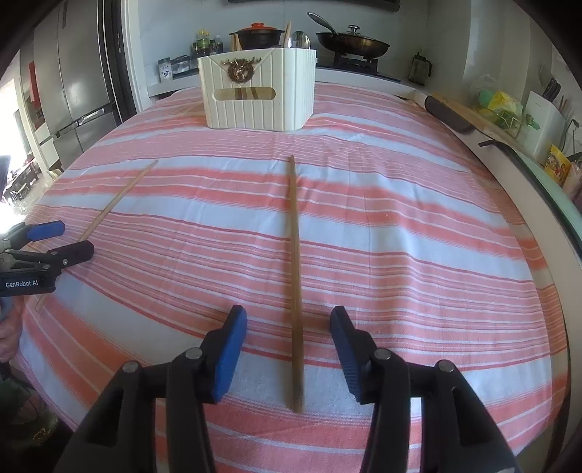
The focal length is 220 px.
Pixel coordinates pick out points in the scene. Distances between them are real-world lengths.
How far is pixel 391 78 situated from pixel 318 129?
2.124ft

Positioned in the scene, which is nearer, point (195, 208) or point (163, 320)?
point (163, 320)

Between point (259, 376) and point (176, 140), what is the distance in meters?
0.33

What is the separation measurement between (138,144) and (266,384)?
1.305 feet

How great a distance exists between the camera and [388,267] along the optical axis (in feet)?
0.47

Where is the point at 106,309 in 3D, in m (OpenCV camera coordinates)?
(-0.128, 0.041, 0.116)

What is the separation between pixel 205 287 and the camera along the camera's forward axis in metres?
0.13

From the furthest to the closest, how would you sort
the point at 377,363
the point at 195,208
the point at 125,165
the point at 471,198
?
1. the point at 125,165
2. the point at 471,198
3. the point at 195,208
4. the point at 377,363

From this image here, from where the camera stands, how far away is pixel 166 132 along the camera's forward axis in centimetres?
30.7

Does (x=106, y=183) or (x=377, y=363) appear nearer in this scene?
(x=377, y=363)

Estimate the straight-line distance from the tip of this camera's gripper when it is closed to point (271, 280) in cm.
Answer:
2.3

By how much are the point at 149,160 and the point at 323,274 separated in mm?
275

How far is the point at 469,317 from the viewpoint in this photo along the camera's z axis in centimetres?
11.5

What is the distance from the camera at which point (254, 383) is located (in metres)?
0.10

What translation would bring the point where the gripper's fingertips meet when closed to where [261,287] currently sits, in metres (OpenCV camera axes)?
(-0.017, -0.014, 0.005)

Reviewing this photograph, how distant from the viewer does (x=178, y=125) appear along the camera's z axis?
322 mm

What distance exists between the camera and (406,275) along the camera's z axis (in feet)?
0.45

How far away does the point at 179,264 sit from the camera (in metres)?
0.14

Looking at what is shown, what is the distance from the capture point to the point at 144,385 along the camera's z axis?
0.06m

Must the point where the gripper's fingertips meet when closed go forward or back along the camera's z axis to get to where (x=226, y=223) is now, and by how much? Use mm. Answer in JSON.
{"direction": "forward", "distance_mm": 40}

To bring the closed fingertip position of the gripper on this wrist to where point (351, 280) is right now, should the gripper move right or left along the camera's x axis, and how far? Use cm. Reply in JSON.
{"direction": "right", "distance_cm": 4.0}

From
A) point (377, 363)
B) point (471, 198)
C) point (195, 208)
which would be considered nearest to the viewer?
point (377, 363)

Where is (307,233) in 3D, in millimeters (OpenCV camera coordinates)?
(15, -13, 163)

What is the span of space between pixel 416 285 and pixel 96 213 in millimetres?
317

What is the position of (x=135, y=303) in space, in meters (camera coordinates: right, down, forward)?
(-0.102, 0.035, 0.122)

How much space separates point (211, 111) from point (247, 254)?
266 mm

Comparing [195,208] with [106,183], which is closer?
[195,208]
